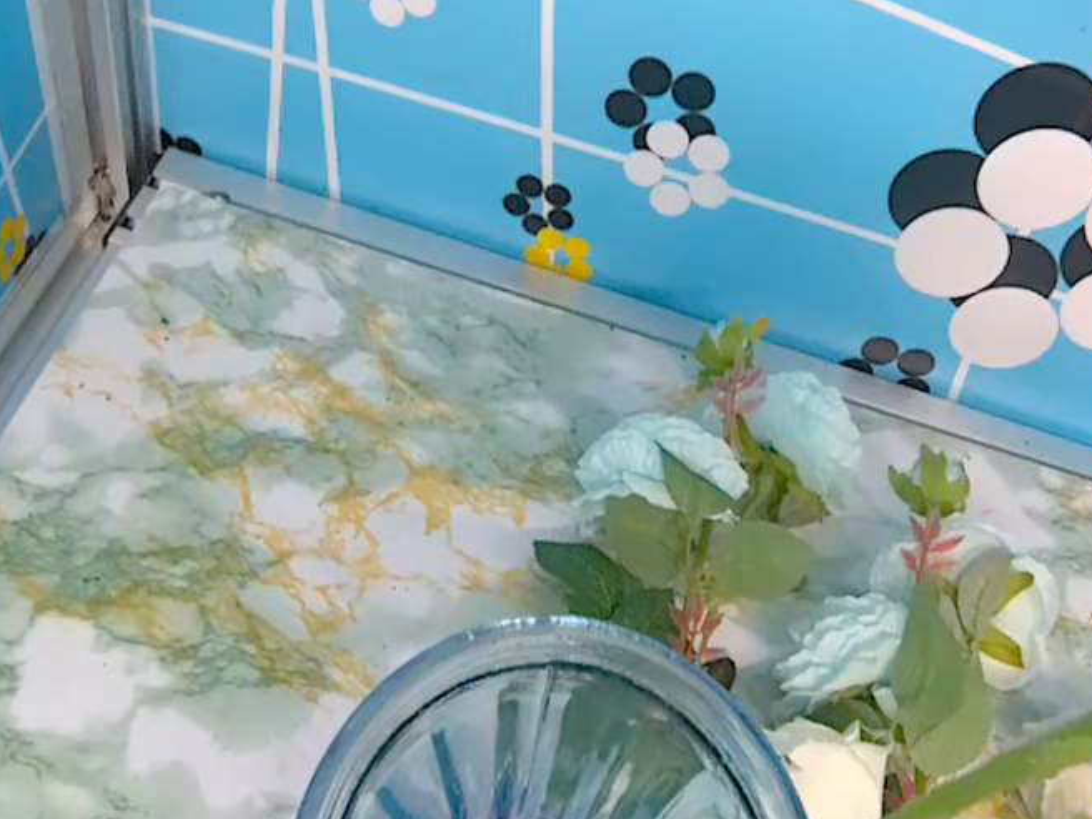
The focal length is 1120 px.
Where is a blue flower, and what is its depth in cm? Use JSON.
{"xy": [628, 461], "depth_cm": 47.7}
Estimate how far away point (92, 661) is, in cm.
42.3
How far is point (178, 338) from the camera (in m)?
0.521
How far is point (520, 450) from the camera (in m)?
0.533
